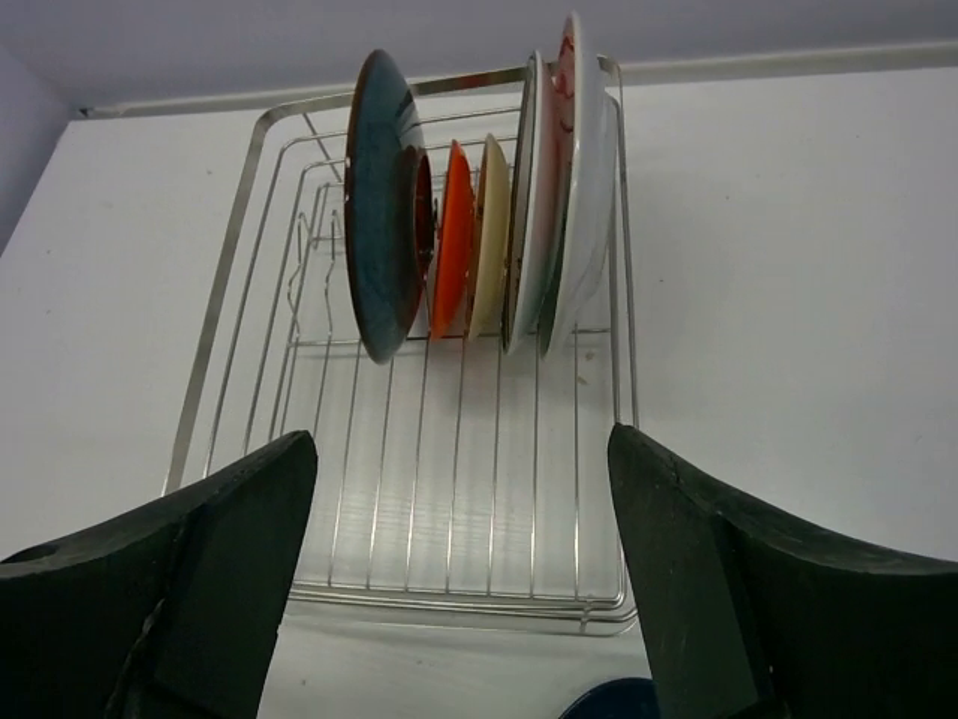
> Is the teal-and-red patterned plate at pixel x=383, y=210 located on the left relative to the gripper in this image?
yep
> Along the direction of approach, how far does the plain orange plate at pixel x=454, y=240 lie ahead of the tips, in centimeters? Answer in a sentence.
The remaining forward travel before the fingers are even with the plain orange plate at pixel x=454, y=240 is 22.3 centimeters.
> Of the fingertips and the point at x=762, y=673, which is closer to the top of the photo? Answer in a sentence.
The fingertips are nearer the top of the photo than the point at x=762, y=673.
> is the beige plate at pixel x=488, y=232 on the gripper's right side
yep
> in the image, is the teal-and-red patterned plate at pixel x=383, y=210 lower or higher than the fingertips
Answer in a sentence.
The teal-and-red patterned plate at pixel x=383, y=210 is higher in the image.
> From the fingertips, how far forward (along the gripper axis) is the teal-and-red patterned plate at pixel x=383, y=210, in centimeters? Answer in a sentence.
For the fingertips to be even with the teal-and-red patterned plate at pixel x=383, y=210, the arm must advance 21.0 centimeters.
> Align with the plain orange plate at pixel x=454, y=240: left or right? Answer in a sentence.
The side of the gripper that the plain orange plate at pixel x=454, y=240 is on is the left.
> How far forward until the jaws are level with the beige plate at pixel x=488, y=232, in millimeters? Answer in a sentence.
For the fingertips to be even with the beige plate at pixel x=488, y=232, the arm must advance 218 millimeters.
